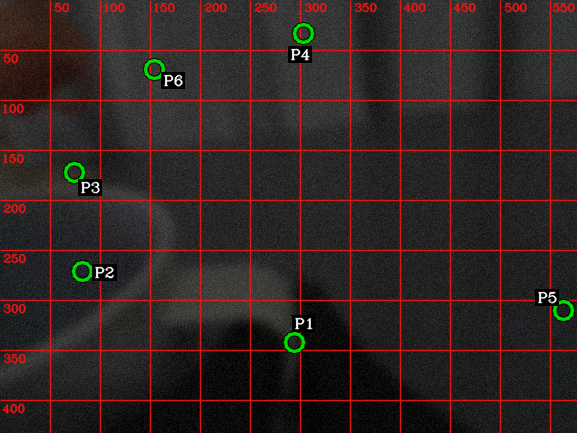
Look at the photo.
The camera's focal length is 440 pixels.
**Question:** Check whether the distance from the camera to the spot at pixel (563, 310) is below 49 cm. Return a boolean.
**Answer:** True

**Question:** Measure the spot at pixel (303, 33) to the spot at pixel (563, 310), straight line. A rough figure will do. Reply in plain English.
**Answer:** Looks like 34 cm.

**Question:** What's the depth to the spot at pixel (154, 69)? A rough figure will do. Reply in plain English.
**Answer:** The depth is 46 cm.

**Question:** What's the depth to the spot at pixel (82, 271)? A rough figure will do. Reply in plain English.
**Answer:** The camera is 12 cm from the spot at pixel (82, 271).

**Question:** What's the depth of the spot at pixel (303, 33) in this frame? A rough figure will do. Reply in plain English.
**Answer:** The camera is 45 cm from the spot at pixel (303, 33).

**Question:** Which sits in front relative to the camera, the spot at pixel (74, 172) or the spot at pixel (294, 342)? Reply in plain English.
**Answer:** Going with the spot at pixel (294, 342).

